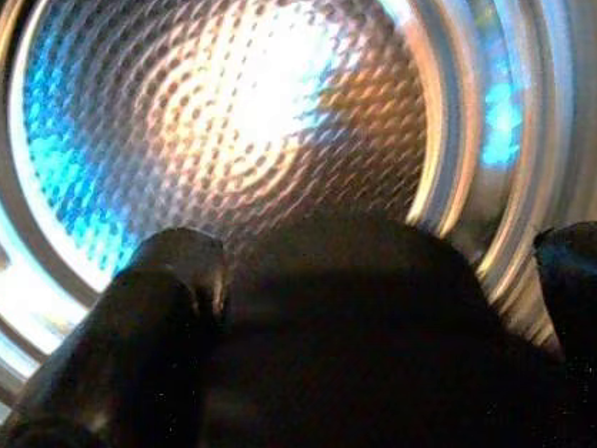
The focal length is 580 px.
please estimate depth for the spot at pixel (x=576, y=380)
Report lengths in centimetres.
About 8.6 cm

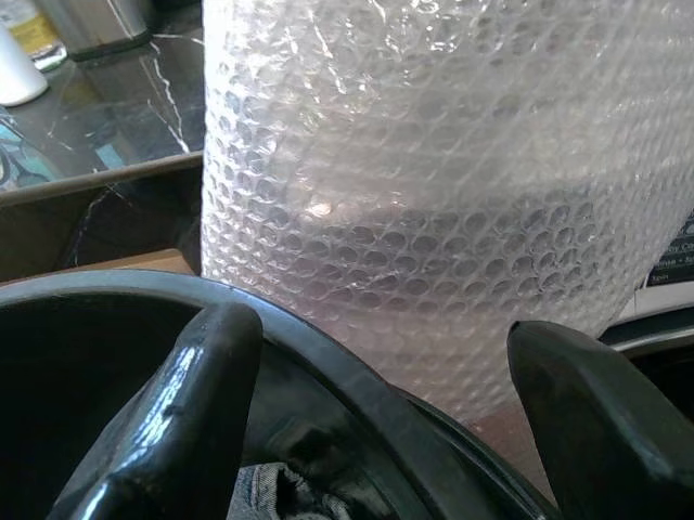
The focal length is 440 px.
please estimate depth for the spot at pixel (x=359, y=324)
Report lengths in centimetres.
About 17.4 cm

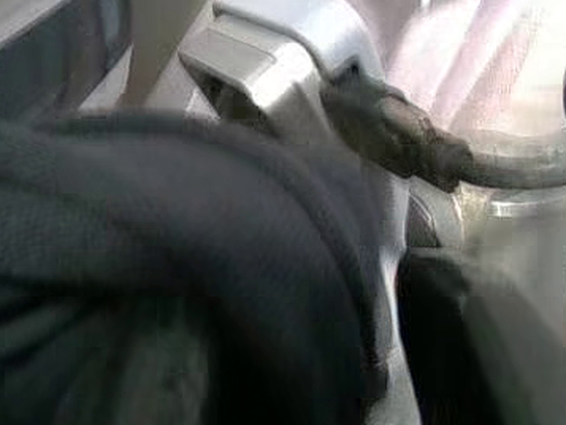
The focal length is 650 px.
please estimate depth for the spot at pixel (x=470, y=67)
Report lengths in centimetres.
About 34.9 cm

